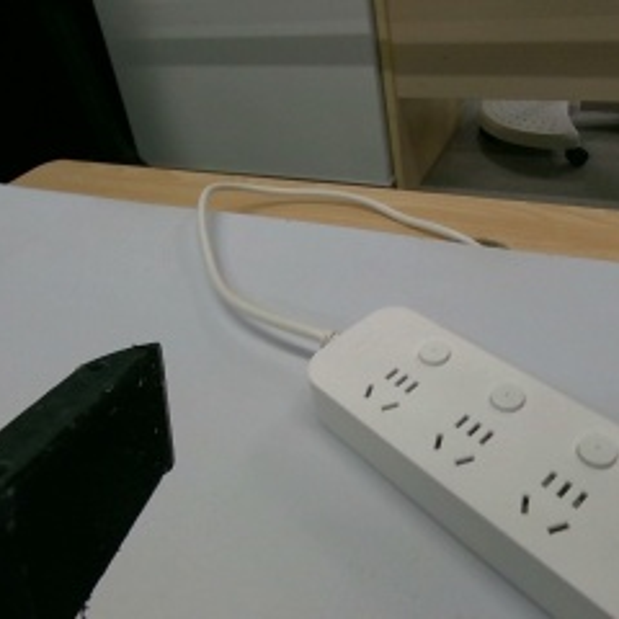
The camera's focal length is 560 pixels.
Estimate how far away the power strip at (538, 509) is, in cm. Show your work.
Physical size ≈ 7.2 cm
Edges: (493, 564), (610, 423)
Size in pixels = √((610 - 493)² + (564 - 423)²) = 183 px
Depth = focal length × physical size / size in pixels = 560 × 7.2 / 183 = 22.0 cm
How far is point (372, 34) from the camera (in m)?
1.354
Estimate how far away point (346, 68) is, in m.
1.425
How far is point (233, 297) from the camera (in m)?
0.351
